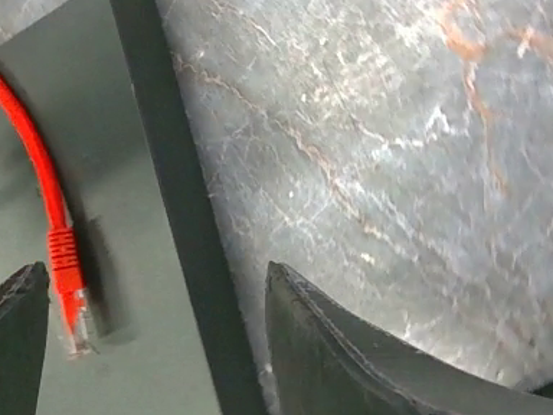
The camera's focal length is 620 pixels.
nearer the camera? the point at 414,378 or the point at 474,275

point at 414,378

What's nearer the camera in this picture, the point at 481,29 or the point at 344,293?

point at 481,29

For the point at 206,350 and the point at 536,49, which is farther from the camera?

point at 206,350

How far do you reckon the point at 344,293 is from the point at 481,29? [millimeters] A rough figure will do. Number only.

81

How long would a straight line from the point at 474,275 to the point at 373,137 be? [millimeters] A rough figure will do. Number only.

46

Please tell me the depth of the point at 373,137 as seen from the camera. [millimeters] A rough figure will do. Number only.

183

